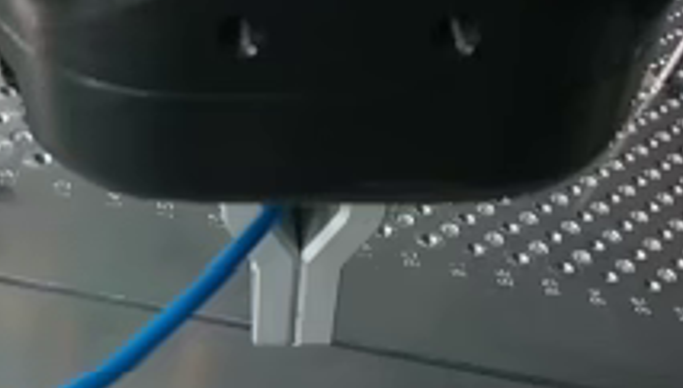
**Who's farther from the camera here, the spot at (200, 254) or the spot at (33, 335)? Reply in plain English.**
Of the two, the spot at (200, 254) and the spot at (33, 335), the farther is the spot at (200, 254).

**need distance the spot at (623, 197) to the spot at (200, 254)
In inches, please. Reply in plain English.**
Measured point to point, the spot at (623, 197) and the spot at (200, 254) are 8.9 in apart.

**For this image, is the spot at (27, 331) less than 5 in away from the camera? (Y/N)**
N.

**Find the depth of the spot at (84, 274). In inches, please. Reply in plain English.**
The z-distance from the camera to the spot at (84, 274) is 12.8 in.

**Where along the depth axis is the spot at (681, 203), counting from the camera (inches)? Reply in plain English.**
The camera's distance to the spot at (681, 203) comes out to 19.5 in.

